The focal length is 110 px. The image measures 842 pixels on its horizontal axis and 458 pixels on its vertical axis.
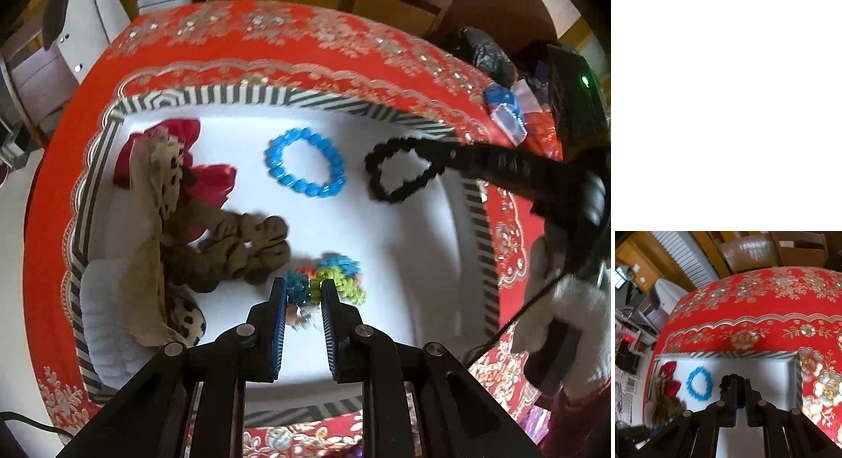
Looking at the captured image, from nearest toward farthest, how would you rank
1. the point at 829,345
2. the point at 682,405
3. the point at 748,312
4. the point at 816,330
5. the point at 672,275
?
the point at 829,345 < the point at 816,330 < the point at 682,405 < the point at 748,312 < the point at 672,275

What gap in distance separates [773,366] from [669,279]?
1051 mm

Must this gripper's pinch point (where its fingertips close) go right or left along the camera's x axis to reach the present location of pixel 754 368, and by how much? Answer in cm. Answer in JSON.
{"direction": "right", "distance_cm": 2.6}

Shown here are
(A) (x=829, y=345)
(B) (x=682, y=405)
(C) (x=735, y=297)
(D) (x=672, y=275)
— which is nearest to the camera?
(A) (x=829, y=345)

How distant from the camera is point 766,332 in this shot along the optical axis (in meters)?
0.183

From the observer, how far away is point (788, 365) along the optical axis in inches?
5.25

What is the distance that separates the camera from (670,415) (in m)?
0.163

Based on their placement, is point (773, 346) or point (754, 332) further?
point (754, 332)

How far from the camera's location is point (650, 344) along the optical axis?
2.287 meters

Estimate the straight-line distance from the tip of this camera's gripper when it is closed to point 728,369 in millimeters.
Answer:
53

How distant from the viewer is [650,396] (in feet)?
0.691

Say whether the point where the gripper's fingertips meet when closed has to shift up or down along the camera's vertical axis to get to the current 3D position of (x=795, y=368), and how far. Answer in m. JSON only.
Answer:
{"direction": "up", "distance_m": 0.020}

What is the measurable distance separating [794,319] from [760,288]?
137mm

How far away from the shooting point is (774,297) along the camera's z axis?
0.215 m

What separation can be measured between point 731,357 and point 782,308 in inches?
5.71

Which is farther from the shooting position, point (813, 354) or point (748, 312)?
point (748, 312)

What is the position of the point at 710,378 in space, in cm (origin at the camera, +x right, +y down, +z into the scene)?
(-3.2, 5.9, 18.0)

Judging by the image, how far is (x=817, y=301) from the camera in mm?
164

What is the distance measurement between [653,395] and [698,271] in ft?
3.097

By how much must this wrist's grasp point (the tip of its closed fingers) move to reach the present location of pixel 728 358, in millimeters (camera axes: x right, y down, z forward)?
(-12, -27, 41)

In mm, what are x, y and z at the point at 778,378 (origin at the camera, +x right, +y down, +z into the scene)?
(70, 47, 134)

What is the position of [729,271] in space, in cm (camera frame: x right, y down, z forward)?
(-0.7, -60.9, 74.9)

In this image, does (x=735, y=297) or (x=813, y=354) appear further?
(x=735, y=297)

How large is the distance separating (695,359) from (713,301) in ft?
0.639

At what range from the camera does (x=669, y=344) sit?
311 mm

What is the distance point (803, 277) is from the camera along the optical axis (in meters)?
0.215

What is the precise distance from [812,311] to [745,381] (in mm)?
190
